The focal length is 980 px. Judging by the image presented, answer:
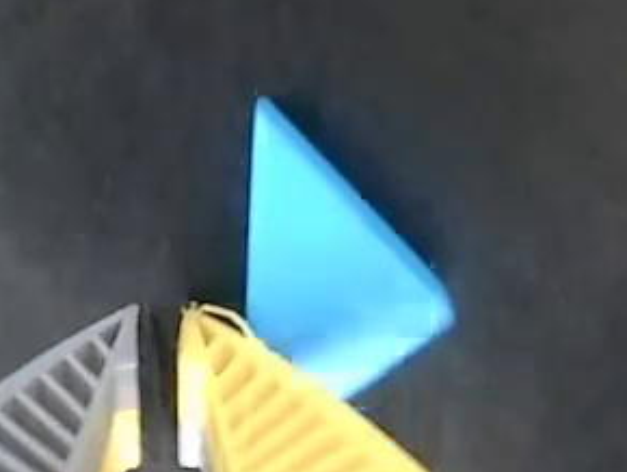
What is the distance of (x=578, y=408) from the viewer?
0.130m

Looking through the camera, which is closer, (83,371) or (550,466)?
(83,371)

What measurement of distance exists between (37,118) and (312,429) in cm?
4.7

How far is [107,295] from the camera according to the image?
12.2cm

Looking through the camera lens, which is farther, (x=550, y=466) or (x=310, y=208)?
(x=550, y=466)

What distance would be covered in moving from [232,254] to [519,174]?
1.37 inches

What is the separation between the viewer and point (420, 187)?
0.117 metres

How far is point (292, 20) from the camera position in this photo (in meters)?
0.108

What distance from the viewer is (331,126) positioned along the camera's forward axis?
0.371 feet

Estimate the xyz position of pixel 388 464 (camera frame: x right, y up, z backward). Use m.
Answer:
(0.007, -0.023, -0.101)

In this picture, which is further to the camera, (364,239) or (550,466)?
(550,466)

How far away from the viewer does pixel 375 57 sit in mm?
110

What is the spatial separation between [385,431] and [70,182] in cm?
5.2

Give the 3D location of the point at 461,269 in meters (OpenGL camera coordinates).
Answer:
(0.018, -0.004, -0.121)

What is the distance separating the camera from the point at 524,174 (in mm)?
116

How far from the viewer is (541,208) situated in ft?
0.388

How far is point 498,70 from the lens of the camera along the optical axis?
4.37 inches

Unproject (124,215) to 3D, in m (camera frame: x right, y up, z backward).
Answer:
(-0.023, 0.002, -0.117)

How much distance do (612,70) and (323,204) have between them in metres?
0.035
